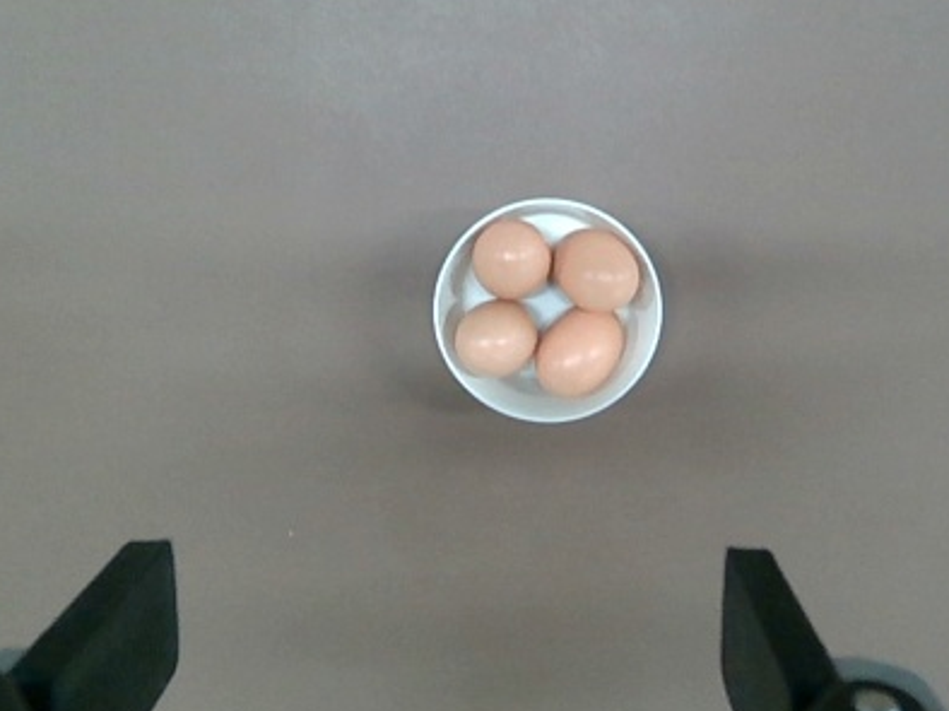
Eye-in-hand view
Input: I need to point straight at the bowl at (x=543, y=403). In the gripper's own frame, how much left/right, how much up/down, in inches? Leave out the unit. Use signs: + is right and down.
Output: 1.0, 2.8
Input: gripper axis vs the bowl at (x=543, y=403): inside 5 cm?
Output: No.
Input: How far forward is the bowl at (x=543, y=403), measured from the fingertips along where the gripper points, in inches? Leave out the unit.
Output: 12.9
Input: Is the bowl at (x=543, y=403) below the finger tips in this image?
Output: No.
